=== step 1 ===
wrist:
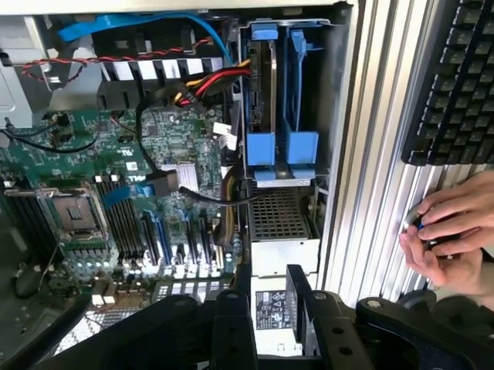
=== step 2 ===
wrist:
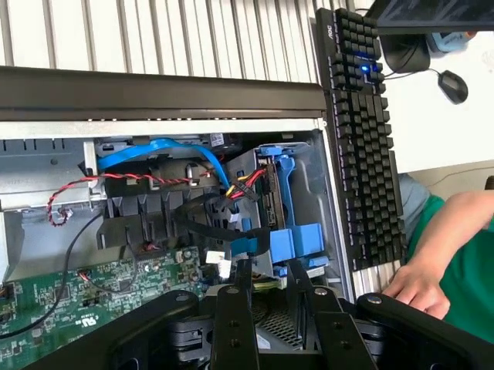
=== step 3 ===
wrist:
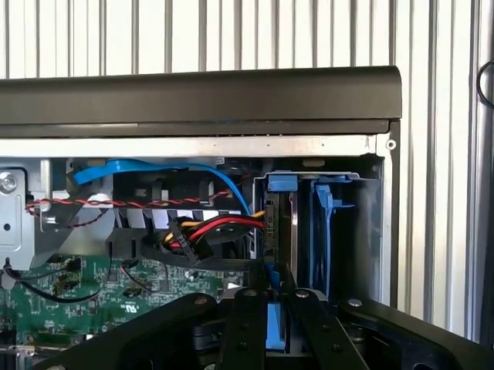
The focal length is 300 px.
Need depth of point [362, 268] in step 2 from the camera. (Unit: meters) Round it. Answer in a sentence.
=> Measured from the camera, point [362, 268] in step 2 is 0.46 m away.
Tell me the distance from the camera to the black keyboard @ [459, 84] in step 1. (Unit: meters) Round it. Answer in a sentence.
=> The picture puts the black keyboard @ [459, 84] in step 1 at a depth of 0.34 m.
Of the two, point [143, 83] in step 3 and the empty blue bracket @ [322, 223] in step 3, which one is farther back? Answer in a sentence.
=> When point [143, 83] in step 3 and the empty blue bracket @ [322, 223] in step 3 are compared by camera distance, the farther is the empty blue bracket @ [322, 223] in step 3.
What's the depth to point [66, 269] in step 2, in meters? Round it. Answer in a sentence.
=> The camera is separated from point [66, 269] in step 2 by 0.29 m.
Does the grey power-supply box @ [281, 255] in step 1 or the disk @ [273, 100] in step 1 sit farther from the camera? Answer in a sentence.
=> Looking at the grey power-supply box @ [281, 255] in step 1 and the disk @ [273, 100] in step 1, the one further back is the grey power-supply box.
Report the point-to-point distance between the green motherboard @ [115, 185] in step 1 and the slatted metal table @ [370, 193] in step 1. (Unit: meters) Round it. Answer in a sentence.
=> The segment joining the green motherboard @ [115, 185] in step 1 and the slatted metal table @ [370, 193] in step 1 has a length of 0.36 m.
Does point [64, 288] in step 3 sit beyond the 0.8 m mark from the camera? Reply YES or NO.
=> NO
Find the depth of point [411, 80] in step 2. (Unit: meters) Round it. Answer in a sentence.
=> Point [411, 80] in step 2 has a depth from the camera of 0.78 m.
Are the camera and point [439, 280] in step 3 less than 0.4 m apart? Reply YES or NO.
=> YES
